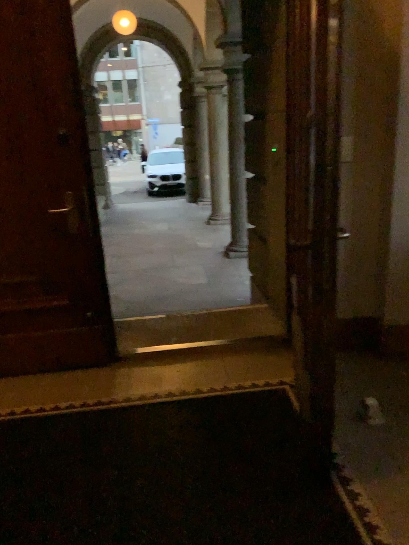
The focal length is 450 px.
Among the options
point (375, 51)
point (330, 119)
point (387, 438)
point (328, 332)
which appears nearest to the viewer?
point (330, 119)

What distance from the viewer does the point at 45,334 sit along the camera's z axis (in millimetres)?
2818

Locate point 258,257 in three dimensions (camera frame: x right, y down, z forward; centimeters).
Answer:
(47, -8, 395)

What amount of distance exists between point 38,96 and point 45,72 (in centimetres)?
13

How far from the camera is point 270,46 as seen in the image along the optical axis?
2.89 meters

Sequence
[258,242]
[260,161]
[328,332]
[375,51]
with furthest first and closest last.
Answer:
[258,242]
[260,161]
[375,51]
[328,332]

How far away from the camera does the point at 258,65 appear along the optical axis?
349cm

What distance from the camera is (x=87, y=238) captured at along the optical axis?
8.85ft

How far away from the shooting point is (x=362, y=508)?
1709mm

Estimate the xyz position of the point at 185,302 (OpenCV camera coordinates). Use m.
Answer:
(-0.18, 0.35, 4.43)

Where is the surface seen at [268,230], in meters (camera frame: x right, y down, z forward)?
(0.47, -0.27, 3.29)

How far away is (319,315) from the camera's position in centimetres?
166

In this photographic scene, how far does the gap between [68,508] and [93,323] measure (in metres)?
1.22

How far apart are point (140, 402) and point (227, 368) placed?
1.93 ft

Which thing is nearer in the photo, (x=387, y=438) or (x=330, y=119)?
(x=330, y=119)

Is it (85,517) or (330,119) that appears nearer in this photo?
(330,119)

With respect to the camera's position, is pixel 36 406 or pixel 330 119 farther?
pixel 36 406

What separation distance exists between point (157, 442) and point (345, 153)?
1.90m

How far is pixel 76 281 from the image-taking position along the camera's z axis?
2746 mm

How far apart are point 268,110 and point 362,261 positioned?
120 cm

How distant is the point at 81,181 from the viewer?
2590mm

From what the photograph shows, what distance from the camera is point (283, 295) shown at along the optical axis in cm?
307

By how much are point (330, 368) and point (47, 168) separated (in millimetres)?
1849
